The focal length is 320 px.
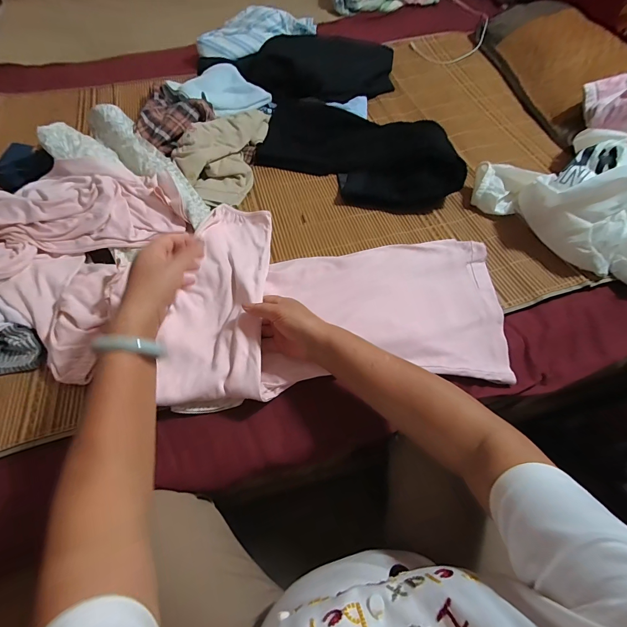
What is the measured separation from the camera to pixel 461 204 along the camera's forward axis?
2.247 feet

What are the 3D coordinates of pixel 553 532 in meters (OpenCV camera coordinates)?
(0.181, 0.166, 0.242)

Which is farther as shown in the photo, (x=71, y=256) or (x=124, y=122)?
(x=124, y=122)

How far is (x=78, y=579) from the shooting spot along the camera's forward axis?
0.802ft

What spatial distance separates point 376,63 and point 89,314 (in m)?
0.99

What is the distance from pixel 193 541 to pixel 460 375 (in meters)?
0.42

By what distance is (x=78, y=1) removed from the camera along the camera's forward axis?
128.5cm

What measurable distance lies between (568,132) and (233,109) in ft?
2.64

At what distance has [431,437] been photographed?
36.2 cm

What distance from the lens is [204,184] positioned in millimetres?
676

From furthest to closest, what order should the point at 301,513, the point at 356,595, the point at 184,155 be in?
the point at 301,513 > the point at 184,155 > the point at 356,595

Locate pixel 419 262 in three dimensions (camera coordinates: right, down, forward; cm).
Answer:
(19.1, -9.2, 57.6)

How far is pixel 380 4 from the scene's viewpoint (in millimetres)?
1143

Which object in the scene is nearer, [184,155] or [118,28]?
[184,155]

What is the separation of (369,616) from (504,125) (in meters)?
1.03

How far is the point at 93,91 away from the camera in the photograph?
876mm

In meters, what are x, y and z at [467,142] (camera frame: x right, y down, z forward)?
(0.402, -0.447, 0.836)

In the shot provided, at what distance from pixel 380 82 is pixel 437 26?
522 millimetres

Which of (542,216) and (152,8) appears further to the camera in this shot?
(152,8)

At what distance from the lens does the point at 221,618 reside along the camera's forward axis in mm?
373

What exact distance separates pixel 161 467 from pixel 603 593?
1.447ft

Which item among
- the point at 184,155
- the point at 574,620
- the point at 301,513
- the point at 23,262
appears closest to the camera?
the point at 574,620

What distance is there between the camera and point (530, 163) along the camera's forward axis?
30.33 inches
